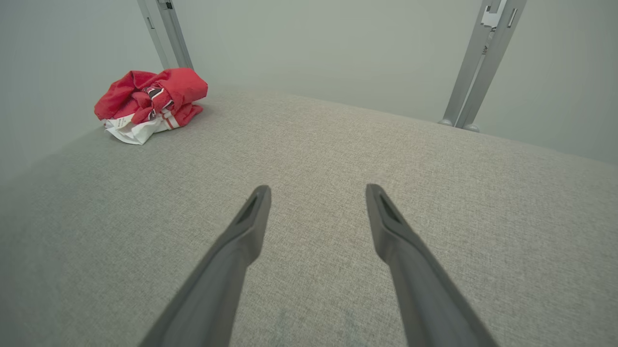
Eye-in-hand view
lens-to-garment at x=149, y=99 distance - 33.7 cm.
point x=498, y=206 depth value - 23.9 cm.
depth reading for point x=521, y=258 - 19.7 cm.
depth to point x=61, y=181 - 31.2 cm.
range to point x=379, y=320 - 17.0 cm.
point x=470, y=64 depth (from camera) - 55.3 cm.
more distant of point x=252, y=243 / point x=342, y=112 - Point x=342, y=112.
